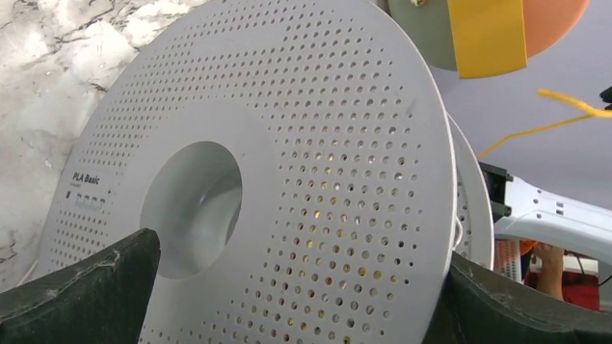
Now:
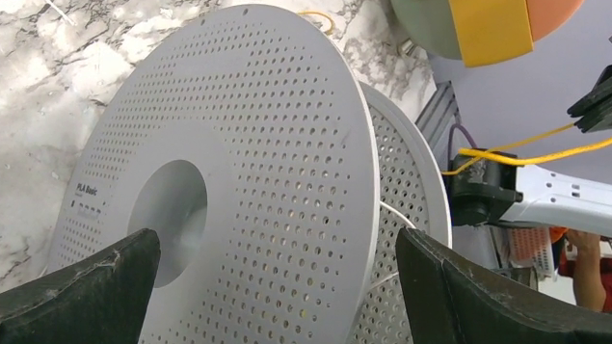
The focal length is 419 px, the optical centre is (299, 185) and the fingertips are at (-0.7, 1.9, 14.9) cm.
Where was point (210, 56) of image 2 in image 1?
[237, 33]
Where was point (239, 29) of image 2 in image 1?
[270, 5]
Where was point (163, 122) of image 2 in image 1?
[181, 103]
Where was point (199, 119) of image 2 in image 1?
[227, 98]
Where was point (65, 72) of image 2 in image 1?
[64, 51]
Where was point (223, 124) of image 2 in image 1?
[258, 101]
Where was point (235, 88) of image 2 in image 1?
[270, 63]
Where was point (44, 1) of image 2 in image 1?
out of view
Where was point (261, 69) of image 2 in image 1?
[301, 43]
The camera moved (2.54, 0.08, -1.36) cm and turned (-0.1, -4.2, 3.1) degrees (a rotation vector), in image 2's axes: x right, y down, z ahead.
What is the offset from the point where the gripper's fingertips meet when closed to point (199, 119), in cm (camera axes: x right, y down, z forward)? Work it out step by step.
In image 1: (227, 98)
Lens distortion: small
Corrected for the turn = (227, 98) rotated by (0.1, 4.2, -3.1) degrees = (254, 101)
Disparity in x = 254 - 199 = 55 px
Pixels from centre = 254 - 299 = -45 px
Depth = (focal length * move right - pixels from centre * move ahead) / disparity = (419 * 2.54 - (-45) * (-1.36)) / 55 = (1064.26 - 61.2) / 55 = 1003.06 / 55 = 18.2 cm
Right of the camera = (x - centre x) * depth / focal length = (199 - 299) * 18.2 / 419 = -4.3 cm
Down from the camera = (y - centre y) * depth / focal length = (119 - 185) * 18.2 / 419 = -2.9 cm
Offset = (right, down, depth) - fingertips = (-4.3, -2.9, 18.2) - (-0.7, 1.9, 14.9) = (-3.6, -4.8, 3.3) cm
Would the fingertips close on that exact spot? no
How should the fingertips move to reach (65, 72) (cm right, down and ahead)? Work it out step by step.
In image 1: (64, 51)
Lens distortion: small
Corrected for the turn = (64, 51) rotated by (0.1, 4.2, -3.1) degrees = (96, 67)
Disparity in x = 96 - 65 = 31 px
Pixels from centre = 96 - 299 = -203 px
Depth = (focal length * move right - pixels from centre * move ahead) / disparity = (419 * 2.54 - (-203) * (-1.36)) / 31 = (1064.26 - 276.08) / 31 = 788.18 / 31 = 25.4 cm
Right of the camera ≈ -14.4 cm
Down from the camera ≈ -6.9 cm
Offset = (right, down, depth) - fingertips = (-14.4, -6.9, 25.4) - (-0.7, 1.9, 14.9) = (-13.7, -8.8, 10.5) cm
Would the fingertips close on that exact spot? no
